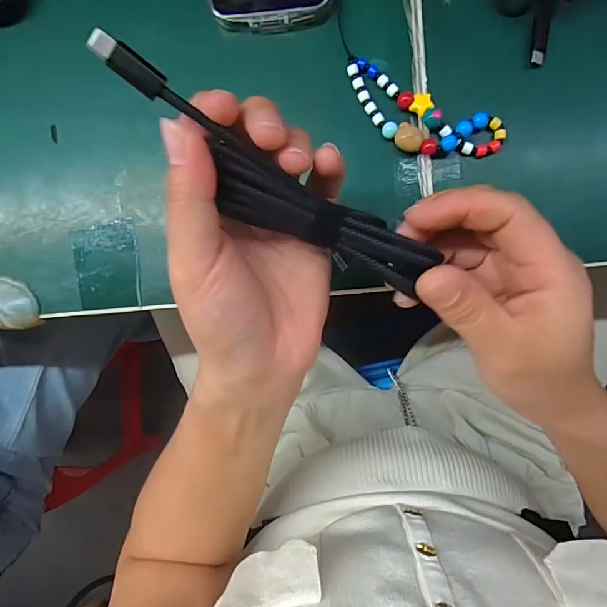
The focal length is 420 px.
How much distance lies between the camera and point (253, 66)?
0.272 meters

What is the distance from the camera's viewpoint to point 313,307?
198 millimetres

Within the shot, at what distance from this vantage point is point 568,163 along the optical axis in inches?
10.24

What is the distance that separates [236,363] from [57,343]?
0.444 m

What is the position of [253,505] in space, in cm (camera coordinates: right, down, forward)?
(-3.4, 13.8, 29.0)

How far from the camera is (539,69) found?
0.834ft

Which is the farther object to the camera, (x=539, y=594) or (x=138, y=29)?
(x=138, y=29)

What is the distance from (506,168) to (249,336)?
0.196m

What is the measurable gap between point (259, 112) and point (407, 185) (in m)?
0.134

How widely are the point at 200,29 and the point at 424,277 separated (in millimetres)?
238

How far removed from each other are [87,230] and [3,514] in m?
0.478

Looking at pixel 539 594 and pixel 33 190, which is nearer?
pixel 539 594

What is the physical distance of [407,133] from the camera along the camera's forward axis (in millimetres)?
254

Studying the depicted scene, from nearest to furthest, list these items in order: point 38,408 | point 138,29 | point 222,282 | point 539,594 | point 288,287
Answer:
point 222,282 → point 288,287 → point 539,594 → point 138,29 → point 38,408

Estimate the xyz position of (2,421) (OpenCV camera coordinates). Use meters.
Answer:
(-0.374, 0.146, 0.526)

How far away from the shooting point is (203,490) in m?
0.252

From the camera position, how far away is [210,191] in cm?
16.0

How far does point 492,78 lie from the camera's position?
257 mm

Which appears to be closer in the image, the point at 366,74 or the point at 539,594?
the point at 539,594

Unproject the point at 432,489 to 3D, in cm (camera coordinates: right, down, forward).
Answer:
(10.4, 14.9, 34.0)

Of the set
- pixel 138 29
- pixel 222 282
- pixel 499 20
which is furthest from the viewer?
pixel 138 29

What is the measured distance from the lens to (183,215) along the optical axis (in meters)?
0.155

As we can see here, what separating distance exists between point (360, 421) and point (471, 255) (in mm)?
275
